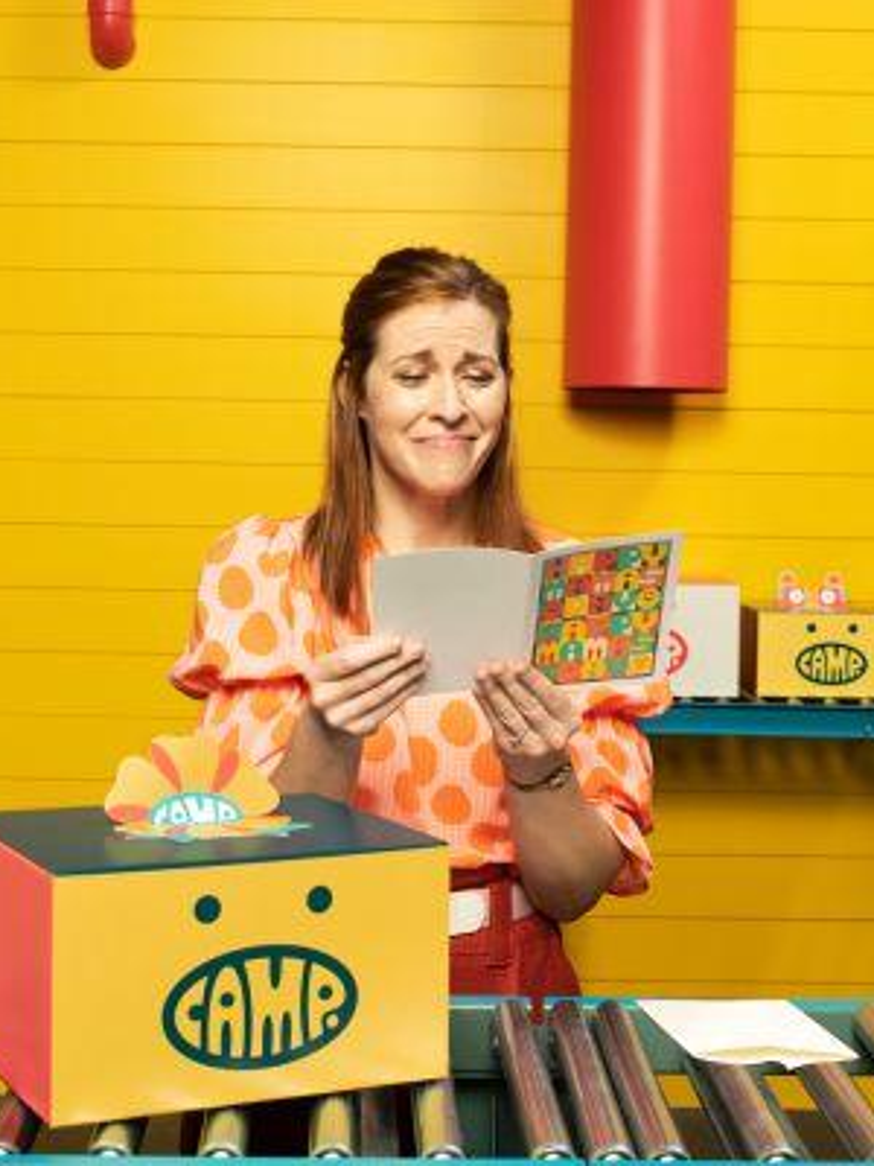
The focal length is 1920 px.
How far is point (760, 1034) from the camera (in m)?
1.419
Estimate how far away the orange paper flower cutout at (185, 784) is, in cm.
137.1
